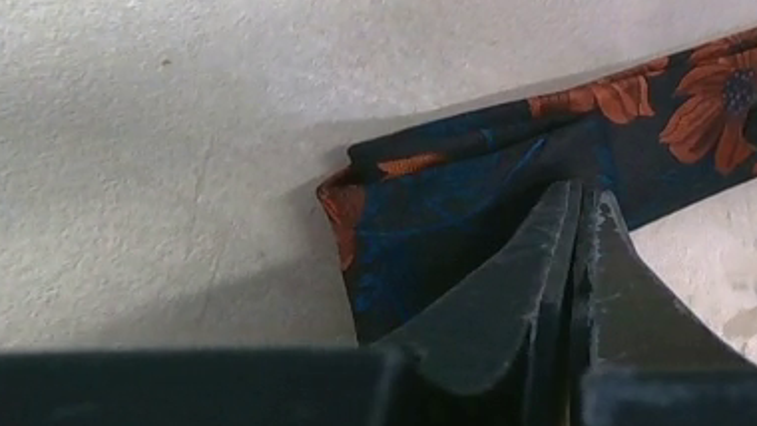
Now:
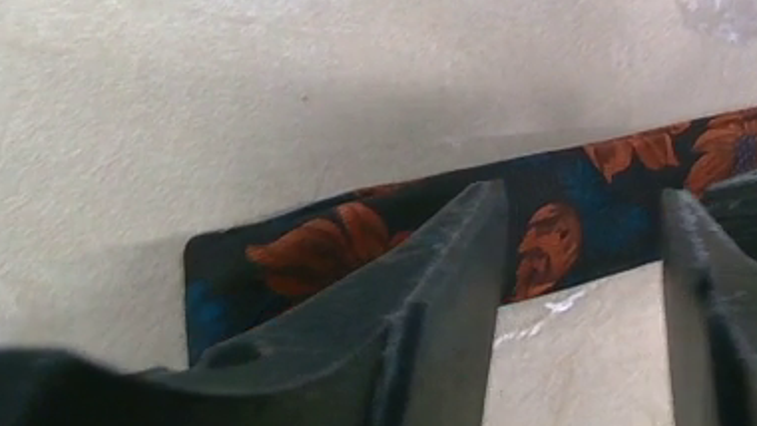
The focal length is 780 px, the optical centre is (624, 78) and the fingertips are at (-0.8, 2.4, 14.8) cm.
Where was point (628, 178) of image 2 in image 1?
[589, 137]
